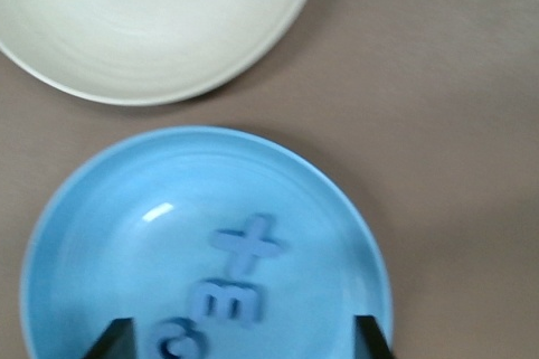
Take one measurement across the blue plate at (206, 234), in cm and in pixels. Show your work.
True size ≈ 19.4 cm
Edges: (21, 281), (387, 281)
Apparent size = 387 - 21 = 366 px
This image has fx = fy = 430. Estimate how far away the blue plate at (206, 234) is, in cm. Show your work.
Distance from the camera = focal length · true size / apparent size = 430 · 19.4 / 366 = 22.8 cm
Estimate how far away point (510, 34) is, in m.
0.23
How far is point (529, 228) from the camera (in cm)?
23.8
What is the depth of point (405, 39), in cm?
23.5
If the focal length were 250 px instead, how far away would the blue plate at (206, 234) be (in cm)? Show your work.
Distance from the camera = focal length · true size / apparent size = 250 · 19.4 / 366 = 13.3 cm
